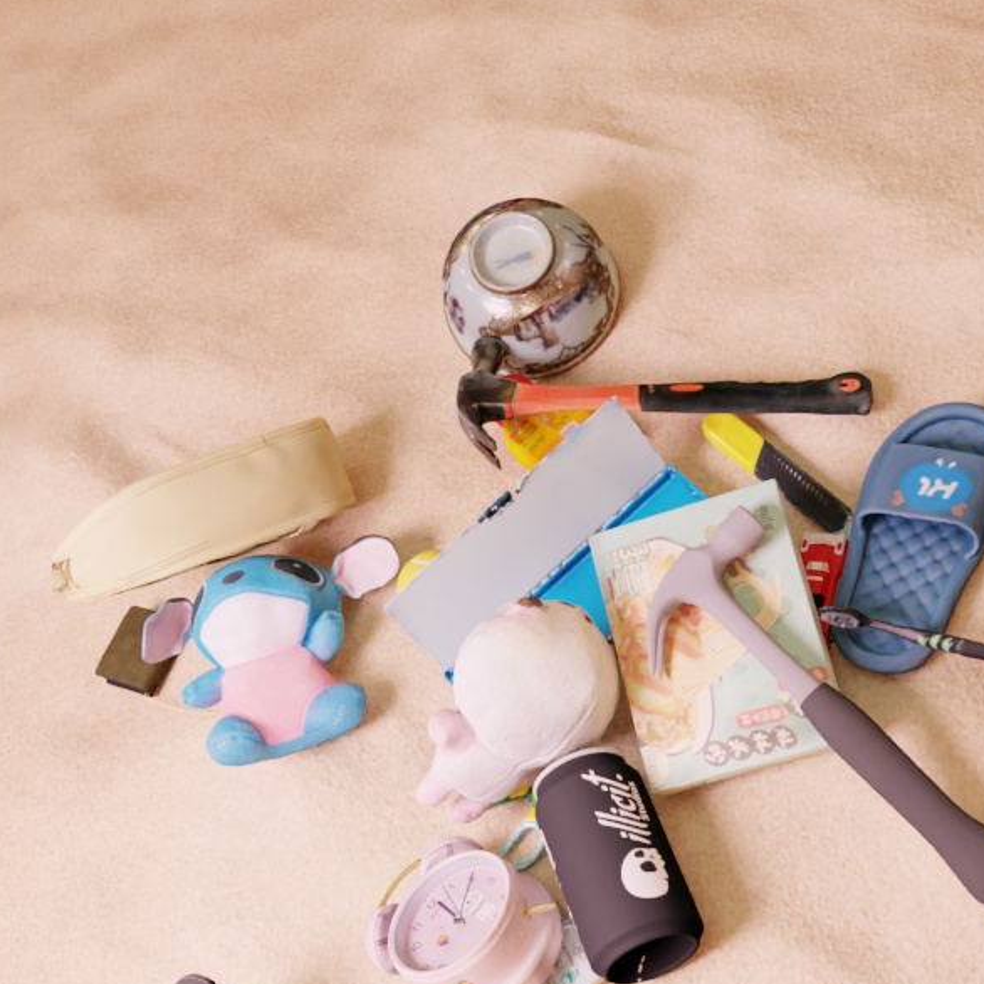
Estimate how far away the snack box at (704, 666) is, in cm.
109.1
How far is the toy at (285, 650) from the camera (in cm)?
125.2
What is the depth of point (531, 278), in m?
1.265
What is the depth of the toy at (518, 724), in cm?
108.9
